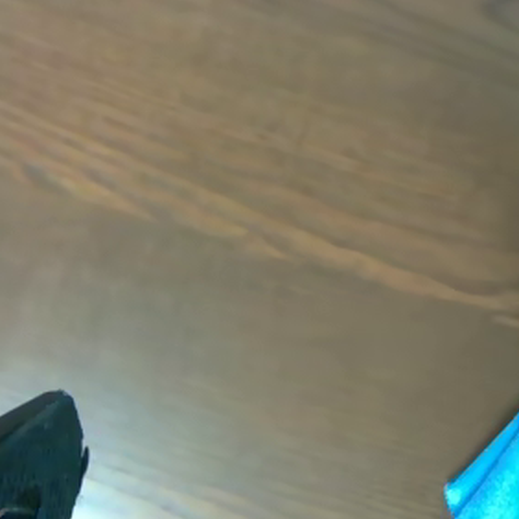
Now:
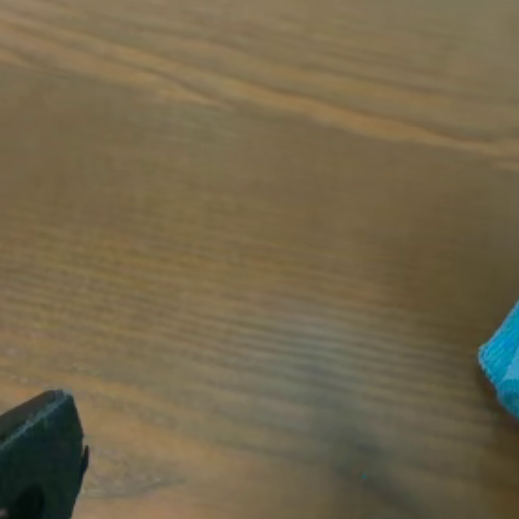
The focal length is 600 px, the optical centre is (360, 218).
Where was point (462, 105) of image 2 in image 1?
[480, 255]
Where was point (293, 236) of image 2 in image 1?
[338, 386]
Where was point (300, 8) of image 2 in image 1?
[361, 138]
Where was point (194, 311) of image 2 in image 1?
[274, 444]
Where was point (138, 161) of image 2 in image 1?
[236, 317]
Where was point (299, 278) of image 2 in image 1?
[339, 421]
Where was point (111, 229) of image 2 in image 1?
[221, 378]
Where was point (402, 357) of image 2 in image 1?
[398, 483]
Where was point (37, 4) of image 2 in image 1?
[153, 147]
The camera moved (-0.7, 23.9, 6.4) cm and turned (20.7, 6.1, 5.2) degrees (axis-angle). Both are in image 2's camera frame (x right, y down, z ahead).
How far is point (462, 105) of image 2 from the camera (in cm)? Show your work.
In image 1: (480, 255)
Lens distortion: small
Corrected for the turn = (480, 255) rotated by (-20.7, -6.1, -5.2) degrees = (435, 476)
Disparity in y = 476 - 105 = 371 px
Pixels from centre = 476 - 218 = 258 px
Depth = (focal length * move down - pixels from centre * move ahead) / disparity = (600 * 23.9 - 258 * 6.4) / 371 = (14340 - 1651.2) / 371 = 12688.8 / 371 = 34.2 cm
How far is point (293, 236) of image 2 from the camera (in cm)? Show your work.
In image 1: (338, 386)
Lens distortion: small
Corrected for the turn = (338, 386) rotated by (-20.7, -6.1, -5.2) degrees = (292, 667)
Disparity in y = 667 - 236 = 431 px
Pixels from centre = 667 - 218 = 449 px
Depth = (focal length * move down - pixels from centre * move ahead) / disparity = (600 * 23.9 - 449 * 6.4) / 431 = (14340 - 2873.6) / 431 = 11466.4 / 431 = 26.6 cm
